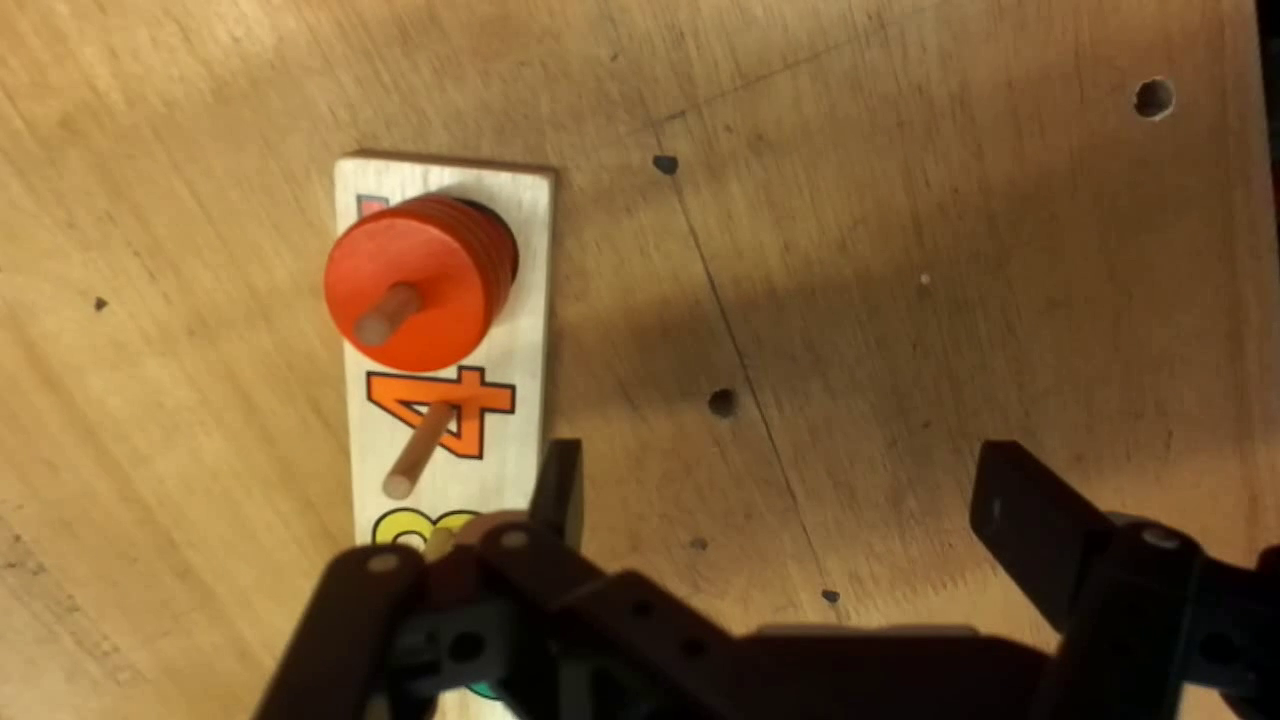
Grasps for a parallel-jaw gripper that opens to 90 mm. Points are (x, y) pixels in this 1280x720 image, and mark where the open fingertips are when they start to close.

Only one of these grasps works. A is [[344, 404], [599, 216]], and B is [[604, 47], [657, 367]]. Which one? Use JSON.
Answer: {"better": "A", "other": "misses"}

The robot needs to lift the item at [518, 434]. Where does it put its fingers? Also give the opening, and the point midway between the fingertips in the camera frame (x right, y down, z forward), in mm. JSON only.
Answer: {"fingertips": [[281, 285], [581, 315]], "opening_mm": 75, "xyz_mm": [-53, -16, 183]}

